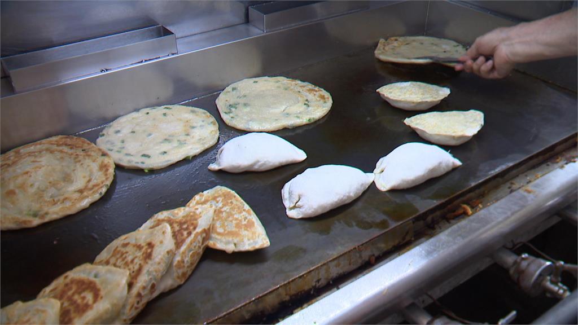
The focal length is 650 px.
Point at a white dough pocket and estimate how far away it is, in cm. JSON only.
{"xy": [256, 153], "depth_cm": 98.9}
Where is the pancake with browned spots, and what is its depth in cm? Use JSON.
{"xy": [271, 103], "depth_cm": 115.3}
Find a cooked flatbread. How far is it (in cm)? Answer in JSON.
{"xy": [159, 136], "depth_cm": 106.0}
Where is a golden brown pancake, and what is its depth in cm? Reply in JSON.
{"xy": [139, 264], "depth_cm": 80.5}
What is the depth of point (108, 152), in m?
1.017
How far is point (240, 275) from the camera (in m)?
0.838
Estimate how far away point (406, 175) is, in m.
0.958
